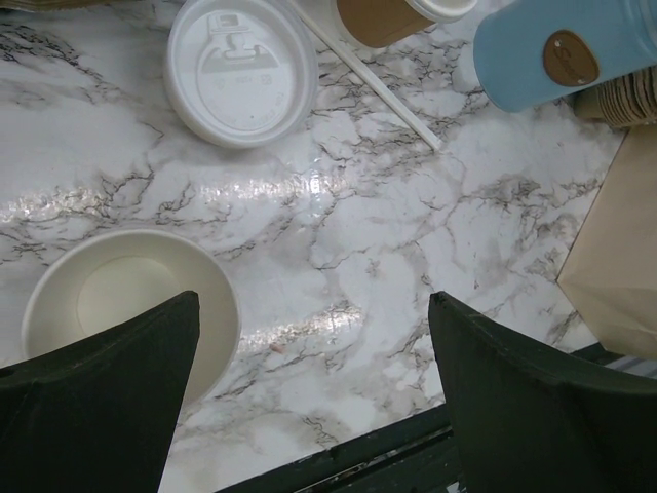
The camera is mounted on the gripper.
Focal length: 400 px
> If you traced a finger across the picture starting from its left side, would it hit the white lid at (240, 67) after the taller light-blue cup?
no
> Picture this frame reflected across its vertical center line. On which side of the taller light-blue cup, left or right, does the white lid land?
right
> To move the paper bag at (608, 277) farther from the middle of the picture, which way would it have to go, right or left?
right
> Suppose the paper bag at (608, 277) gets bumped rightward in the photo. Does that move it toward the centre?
no
